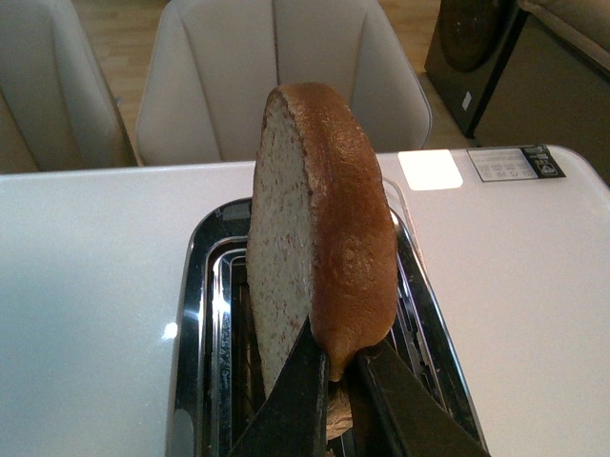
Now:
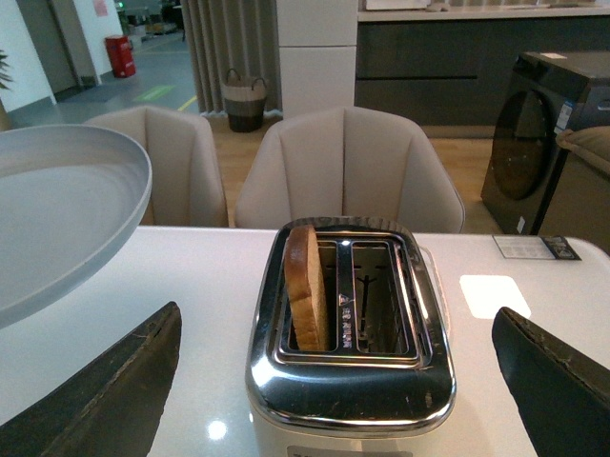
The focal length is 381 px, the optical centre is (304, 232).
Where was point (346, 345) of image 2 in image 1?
out of view
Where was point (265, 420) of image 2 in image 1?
out of view
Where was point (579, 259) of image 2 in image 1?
[563, 176]
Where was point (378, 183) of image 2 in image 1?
[324, 82]
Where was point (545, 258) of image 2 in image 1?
[527, 178]
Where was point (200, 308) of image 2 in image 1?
[106, 305]
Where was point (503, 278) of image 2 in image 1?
[486, 212]
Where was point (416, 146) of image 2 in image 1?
[372, 26]
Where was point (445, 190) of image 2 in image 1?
[410, 90]
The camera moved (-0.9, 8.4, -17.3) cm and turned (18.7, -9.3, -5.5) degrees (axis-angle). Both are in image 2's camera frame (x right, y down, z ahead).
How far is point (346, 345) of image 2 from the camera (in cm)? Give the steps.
Match in image 1: out of view, so can't triangulate
Estimated depth ~ 27.6 cm
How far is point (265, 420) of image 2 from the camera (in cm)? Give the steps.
Match in image 1: out of view, so can't triangulate
Estimated depth ~ 24.6 cm
